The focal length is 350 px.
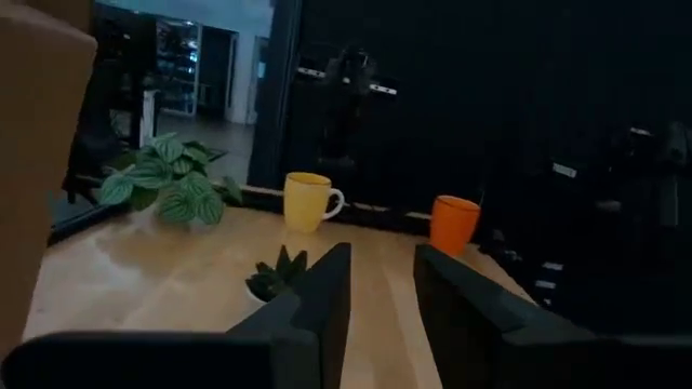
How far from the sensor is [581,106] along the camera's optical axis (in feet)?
2.99

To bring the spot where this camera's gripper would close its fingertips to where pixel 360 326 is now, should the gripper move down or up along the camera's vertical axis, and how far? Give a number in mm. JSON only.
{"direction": "down", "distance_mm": 140}

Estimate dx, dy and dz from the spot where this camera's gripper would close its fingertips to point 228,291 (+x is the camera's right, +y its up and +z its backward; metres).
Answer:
(-0.166, -0.102, -0.344)

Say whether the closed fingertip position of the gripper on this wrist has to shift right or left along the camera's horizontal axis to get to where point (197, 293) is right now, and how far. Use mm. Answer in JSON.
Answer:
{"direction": "left", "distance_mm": 200}

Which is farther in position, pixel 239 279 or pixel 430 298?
pixel 239 279

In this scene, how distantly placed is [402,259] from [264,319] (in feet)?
1.97

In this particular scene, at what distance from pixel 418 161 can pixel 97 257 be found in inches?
29.99

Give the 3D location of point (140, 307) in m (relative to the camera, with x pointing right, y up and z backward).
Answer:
(-0.236, -0.124, -0.391)

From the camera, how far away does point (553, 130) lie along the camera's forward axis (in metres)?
0.92

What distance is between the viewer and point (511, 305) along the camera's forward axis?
0.07 m

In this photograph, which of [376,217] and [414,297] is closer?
[414,297]

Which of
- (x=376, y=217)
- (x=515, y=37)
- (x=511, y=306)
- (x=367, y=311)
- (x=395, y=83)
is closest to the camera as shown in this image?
(x=511, y=306)

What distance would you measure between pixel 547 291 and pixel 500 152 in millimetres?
368

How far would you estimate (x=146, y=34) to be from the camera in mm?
3203

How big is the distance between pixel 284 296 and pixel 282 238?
583mm

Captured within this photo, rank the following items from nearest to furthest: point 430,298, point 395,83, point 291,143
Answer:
point 430,298 < point 395,83 < point 291,143

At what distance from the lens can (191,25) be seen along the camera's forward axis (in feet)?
12.66

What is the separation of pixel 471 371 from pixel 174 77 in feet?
15.04

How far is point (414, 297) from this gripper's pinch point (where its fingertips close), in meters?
0.44

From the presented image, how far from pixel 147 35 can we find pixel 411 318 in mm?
3779

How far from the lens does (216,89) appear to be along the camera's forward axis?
406.6 centimetres

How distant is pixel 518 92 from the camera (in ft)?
3.07

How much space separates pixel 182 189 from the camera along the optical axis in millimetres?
587

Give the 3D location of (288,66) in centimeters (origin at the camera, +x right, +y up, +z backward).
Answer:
(-18.8, 40.6, -107.9)

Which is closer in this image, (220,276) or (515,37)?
(220,276)

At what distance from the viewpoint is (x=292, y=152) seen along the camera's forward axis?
1147mm

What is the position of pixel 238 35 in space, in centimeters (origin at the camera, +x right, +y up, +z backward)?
(-126.6, 186.6, -398.9)
